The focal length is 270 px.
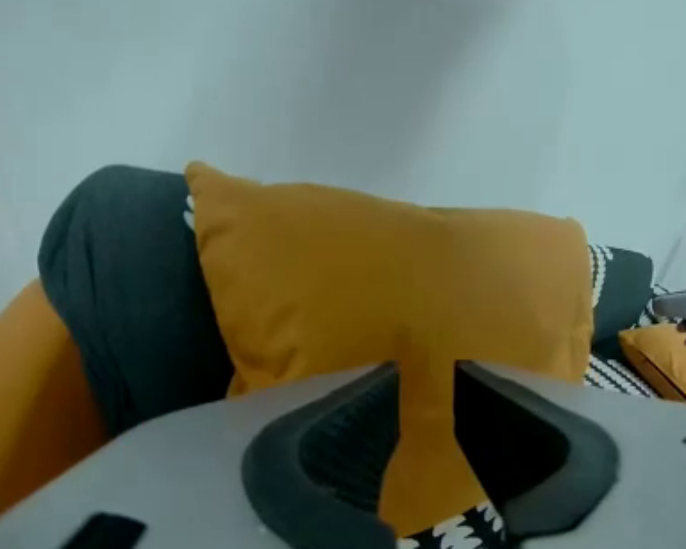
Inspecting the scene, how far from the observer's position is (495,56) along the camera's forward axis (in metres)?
0.261

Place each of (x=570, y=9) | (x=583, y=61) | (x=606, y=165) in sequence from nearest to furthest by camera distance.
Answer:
(x=570, y=9)
(x=583, y=61)
(x=606, y=165)

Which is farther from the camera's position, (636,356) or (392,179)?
(636,356)

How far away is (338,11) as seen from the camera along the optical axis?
0.752 ft

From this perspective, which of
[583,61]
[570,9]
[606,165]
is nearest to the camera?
[570,9]

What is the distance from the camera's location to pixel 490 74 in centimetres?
27.7

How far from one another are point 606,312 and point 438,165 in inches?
26.22

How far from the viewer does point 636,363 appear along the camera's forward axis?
43.5 centimetres

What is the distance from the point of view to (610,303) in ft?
1.693

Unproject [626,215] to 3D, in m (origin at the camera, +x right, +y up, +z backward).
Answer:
(0.801, 0.140, -0.487)

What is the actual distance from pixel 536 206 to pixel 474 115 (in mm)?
239

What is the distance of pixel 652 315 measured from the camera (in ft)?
1.923

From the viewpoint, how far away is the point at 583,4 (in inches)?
7.56

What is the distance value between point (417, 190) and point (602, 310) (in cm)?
64.2

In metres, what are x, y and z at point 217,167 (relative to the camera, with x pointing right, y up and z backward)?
(-0.158, 0.122, -0.316)

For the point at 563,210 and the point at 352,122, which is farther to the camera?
the point at 563,210

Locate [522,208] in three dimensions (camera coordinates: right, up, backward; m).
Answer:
(0.329, 0.117, -0.415)

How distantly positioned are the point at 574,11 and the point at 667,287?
4.665ft

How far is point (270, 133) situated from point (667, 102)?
1006mm

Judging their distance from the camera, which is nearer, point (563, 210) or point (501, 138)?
point (501, 138)

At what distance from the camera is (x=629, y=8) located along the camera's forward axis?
170 mm

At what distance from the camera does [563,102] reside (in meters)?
0.303

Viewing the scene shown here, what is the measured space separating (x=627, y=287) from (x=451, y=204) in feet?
2.344
